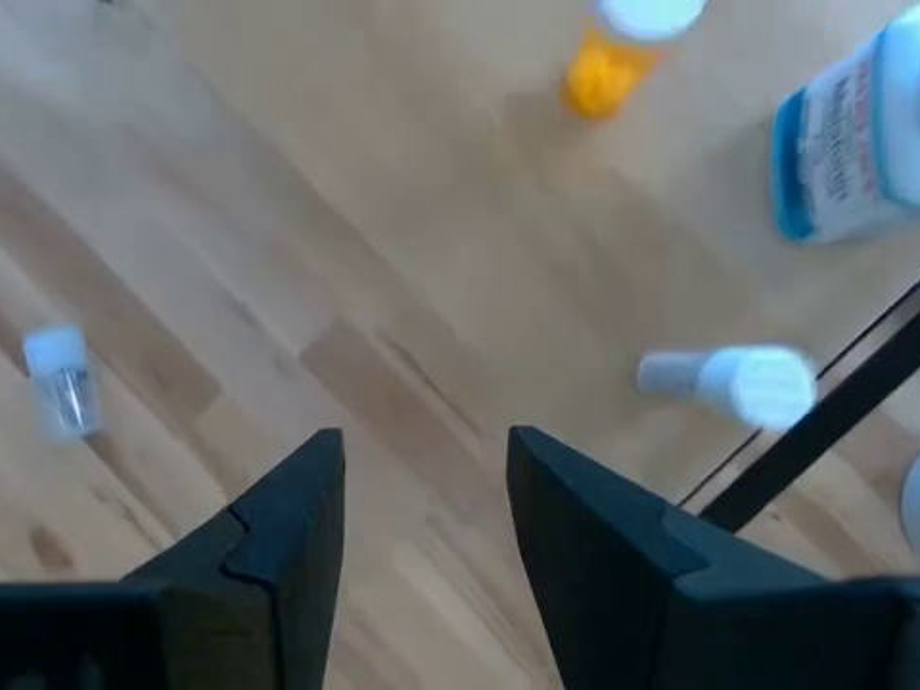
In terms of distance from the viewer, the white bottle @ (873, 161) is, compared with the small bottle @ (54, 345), closer.
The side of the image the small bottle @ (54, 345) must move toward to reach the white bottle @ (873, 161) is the right.
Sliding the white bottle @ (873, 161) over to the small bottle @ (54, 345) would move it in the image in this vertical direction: down.
